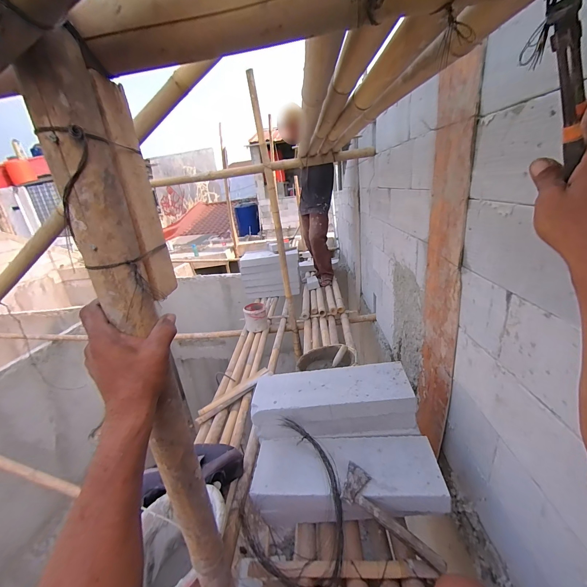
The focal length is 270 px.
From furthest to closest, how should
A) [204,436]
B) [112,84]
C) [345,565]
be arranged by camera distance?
1. [204,436]
2. [345,565]
3. [112,84]

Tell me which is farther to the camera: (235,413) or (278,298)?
(278,298)

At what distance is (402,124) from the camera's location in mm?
1274

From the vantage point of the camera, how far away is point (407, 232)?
1.301 meters

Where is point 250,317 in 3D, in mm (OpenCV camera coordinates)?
(-356, 195, 2209)

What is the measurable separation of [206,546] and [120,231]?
570mm

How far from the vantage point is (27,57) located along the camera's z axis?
23.1cm

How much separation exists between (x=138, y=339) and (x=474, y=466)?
1110mm

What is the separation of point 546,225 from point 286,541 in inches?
42.13

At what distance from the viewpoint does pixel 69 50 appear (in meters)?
0.245

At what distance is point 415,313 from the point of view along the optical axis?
4.235 ft

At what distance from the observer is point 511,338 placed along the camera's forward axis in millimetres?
667

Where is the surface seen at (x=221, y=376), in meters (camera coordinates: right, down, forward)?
(-0.463, 0.536, 1.731)

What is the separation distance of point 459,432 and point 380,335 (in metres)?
1.080

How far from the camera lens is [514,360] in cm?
66.3

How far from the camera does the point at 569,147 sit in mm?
256

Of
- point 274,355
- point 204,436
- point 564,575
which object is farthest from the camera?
point 274,355

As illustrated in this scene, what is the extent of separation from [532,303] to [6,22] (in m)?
0.863

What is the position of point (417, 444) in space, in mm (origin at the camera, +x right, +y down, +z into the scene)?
(429, 520, 930)

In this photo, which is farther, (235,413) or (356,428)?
(235,413)

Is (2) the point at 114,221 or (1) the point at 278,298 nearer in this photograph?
(2) the point at 114,221

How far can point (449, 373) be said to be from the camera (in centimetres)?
98.9

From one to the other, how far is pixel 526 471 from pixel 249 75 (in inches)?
87.98
